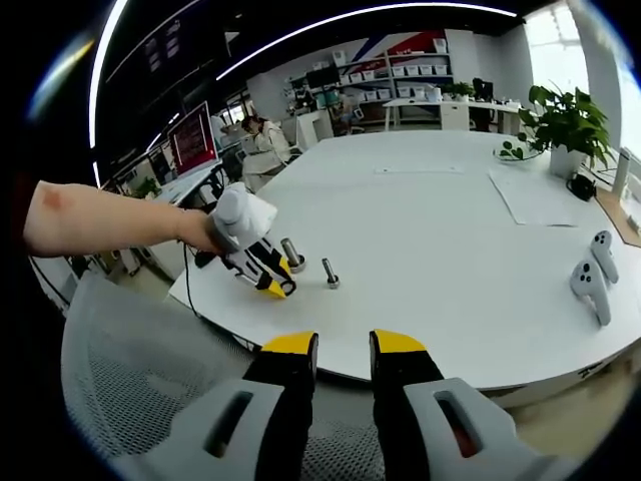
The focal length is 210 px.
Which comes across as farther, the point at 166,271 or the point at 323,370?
the point at 166,271

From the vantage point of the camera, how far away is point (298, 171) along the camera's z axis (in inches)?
33.29

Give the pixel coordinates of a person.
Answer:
[263,140]

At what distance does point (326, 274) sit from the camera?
0.37 m

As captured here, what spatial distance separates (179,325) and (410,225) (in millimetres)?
545

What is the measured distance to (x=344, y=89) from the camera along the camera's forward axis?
14.895ft

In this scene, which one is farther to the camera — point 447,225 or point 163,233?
point 447,225

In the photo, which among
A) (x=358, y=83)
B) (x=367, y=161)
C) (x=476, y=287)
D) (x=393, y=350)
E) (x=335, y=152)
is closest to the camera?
(x=393, y=350)

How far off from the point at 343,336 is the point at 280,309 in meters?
0.12

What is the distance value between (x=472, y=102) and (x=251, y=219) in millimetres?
3465

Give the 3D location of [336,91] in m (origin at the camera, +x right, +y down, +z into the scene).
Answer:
(0.018, -2.979, 3.496)

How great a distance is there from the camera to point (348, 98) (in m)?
3.92

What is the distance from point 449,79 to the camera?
322.5cm

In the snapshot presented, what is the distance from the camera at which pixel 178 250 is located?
1787 mm

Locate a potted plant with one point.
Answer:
(563, 118)

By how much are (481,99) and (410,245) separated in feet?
11.72

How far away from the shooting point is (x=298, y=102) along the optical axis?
4.14 m

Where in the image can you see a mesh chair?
(131, 391)

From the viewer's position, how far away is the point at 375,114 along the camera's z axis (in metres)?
4.57

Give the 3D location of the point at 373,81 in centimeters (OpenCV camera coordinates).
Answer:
(93.8, -393.0, 411.6)
